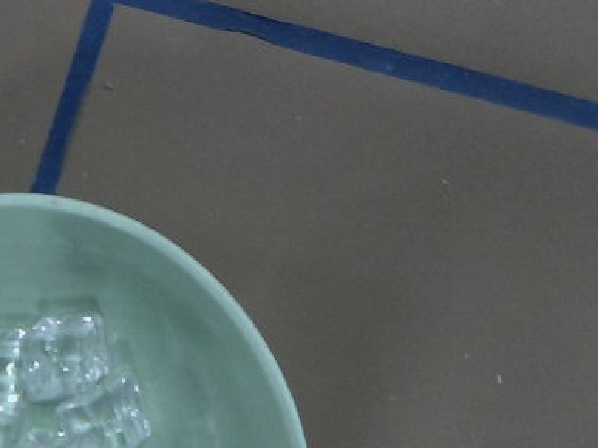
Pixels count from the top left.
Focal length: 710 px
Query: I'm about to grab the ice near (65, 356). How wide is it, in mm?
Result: 26 mm
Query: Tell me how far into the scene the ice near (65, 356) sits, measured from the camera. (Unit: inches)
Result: 8.7 in
